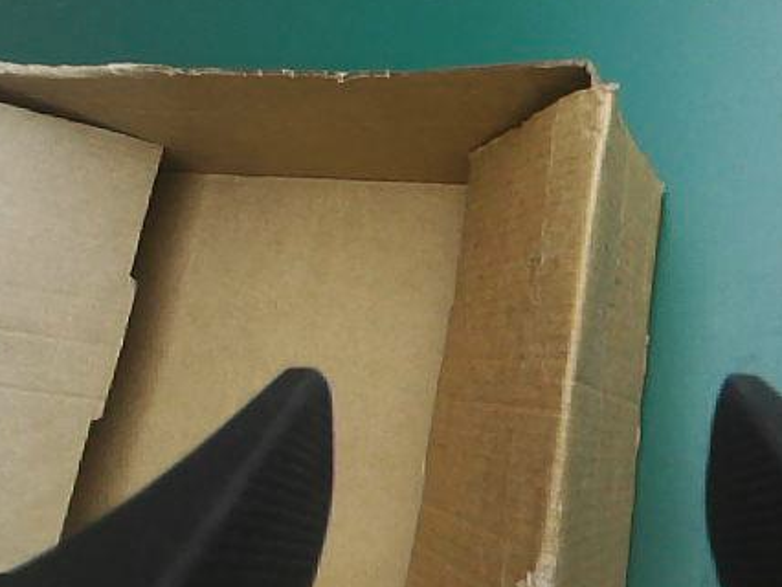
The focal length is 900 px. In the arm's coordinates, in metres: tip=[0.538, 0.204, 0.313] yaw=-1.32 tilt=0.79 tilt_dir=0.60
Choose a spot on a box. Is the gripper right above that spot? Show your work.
Box: pixel (432, 239)
Spot straight below the gripper: (713, 510)
Offset right in the picture ≈ -0.106 m
Offset up in the picture ≈ 0.105 m
Picture right, in the arm's axes = (cos(yaw), sin(yaw)) = (cos(-1.32), sin(-1.32)) = (0.248, -0.969)
Picture up, in the arm's axes = (-sin(yaw), cos(yaw)) = (0.969, 0.248)
Move = offset right · picture right + offset up · picture up = -0.106 · (0.248, -0.969) + 0.105 · (0.969, 0.248) = (0.075, 0.129) m
Target = tip + move = (0.538, 0.204) + (0.075, 0.129) = (0.613, 0.333) m
Distance to move = √(0.075² + 0.129²) = 0.149 m
Lined up (within 0.02 m)? 0.149 ≥ 0.02, so no
